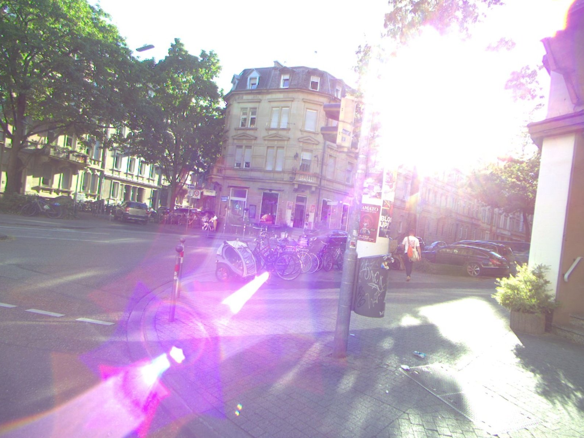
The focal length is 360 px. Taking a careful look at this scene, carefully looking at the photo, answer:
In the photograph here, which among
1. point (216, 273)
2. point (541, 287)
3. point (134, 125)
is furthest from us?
point (134, 125)

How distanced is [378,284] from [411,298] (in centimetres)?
489

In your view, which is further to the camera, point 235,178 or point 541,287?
point 235,178

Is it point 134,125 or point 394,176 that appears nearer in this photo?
point 394,176

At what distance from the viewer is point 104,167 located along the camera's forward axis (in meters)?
42.7

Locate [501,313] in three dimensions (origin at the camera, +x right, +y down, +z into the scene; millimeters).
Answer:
(4332, 1880, 7144)

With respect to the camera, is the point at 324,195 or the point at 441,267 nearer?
the point at 441,267

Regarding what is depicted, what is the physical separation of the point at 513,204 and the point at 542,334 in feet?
129

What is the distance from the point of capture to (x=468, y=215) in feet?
191

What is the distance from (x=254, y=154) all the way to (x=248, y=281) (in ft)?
83.1

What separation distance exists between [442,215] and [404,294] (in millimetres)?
43843

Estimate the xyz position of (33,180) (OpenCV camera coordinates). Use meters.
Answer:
(-23.22, -3.31, 34.03)

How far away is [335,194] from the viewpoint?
3349 cm

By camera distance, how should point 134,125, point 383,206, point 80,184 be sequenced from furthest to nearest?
point 80,184 > point 134,125 > point 383,206

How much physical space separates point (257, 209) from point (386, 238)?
2158 centimetres

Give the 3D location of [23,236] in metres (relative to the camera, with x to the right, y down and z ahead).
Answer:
(-8.71, 0.56, 12.28)

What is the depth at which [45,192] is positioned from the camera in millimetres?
35499

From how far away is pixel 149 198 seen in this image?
52249mm

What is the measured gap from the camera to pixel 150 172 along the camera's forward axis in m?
51.7

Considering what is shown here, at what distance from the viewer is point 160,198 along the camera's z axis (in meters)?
54.7

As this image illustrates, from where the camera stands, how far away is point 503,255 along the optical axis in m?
17.8

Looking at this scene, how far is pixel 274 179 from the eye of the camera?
1254 inches

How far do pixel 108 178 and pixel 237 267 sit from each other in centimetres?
4029
